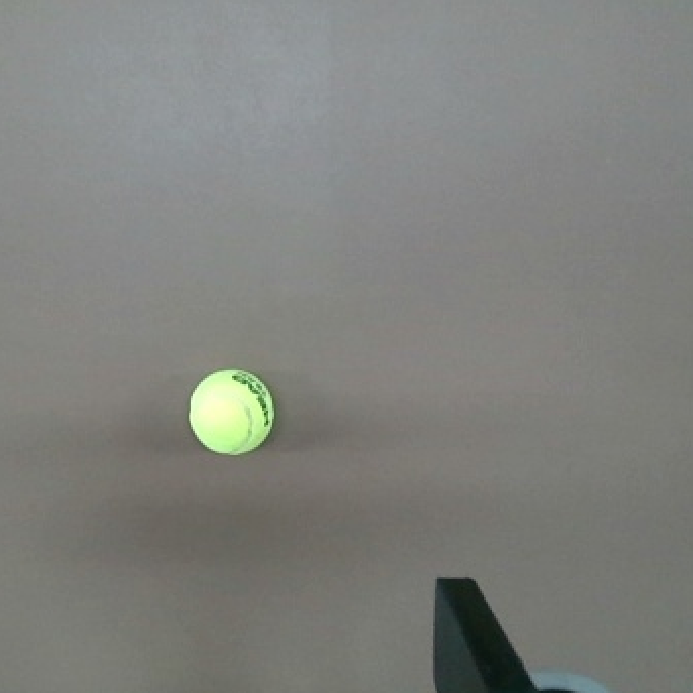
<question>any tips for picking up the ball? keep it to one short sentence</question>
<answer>Close the fingers evenly around its middle with light, steady pressure so it doesn't roll away.</answer>
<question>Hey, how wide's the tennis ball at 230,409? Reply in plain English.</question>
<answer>The real width of the tennis ball at 230,409 is roughly 6.6 cm.</answer>
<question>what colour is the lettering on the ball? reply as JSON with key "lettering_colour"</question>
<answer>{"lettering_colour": "black"}</answer>
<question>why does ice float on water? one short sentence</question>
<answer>Water expands as it freezes, so ice is less dense than liquid water.</answer>
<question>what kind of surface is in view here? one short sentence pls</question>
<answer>It's a plain, smooth grey-brown surface with a soft sheen near the top.</answer>
